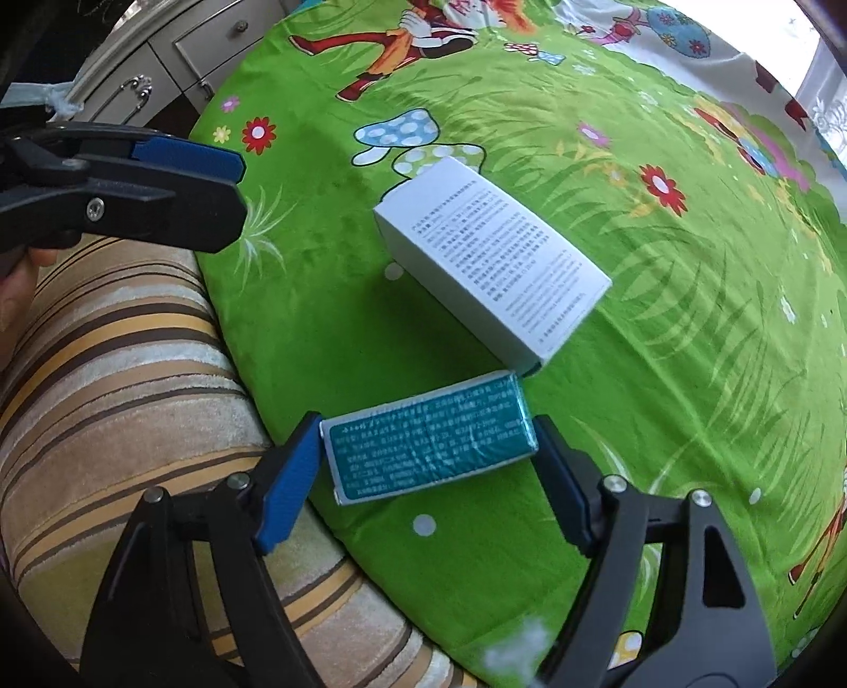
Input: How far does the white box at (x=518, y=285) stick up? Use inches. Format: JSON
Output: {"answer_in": 1.5}
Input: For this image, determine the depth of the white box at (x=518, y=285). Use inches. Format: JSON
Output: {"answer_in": 4.0}
